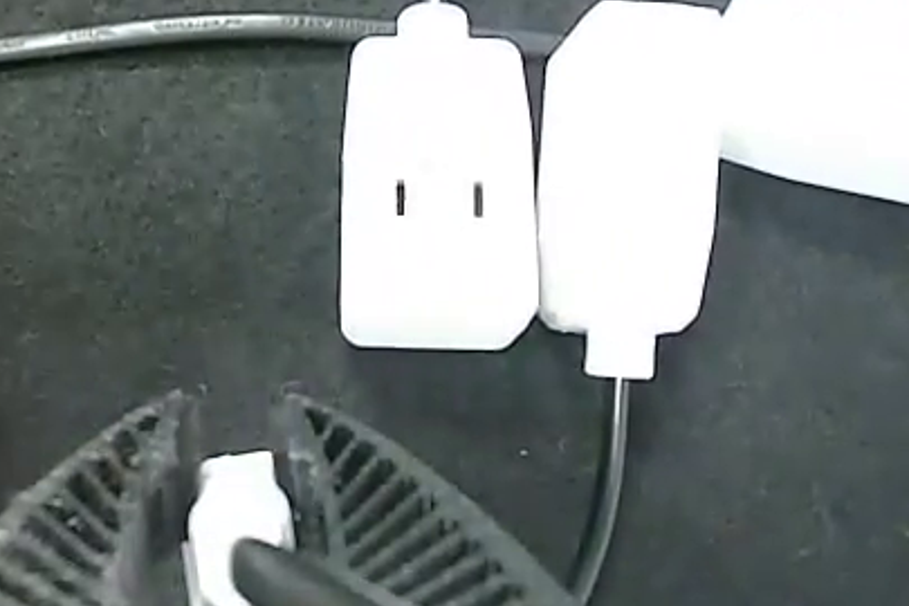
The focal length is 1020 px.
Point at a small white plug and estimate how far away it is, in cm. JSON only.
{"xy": [441, 216], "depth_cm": 15.5}
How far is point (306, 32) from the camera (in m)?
0.182
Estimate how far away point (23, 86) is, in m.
0.182
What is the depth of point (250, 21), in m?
0.181
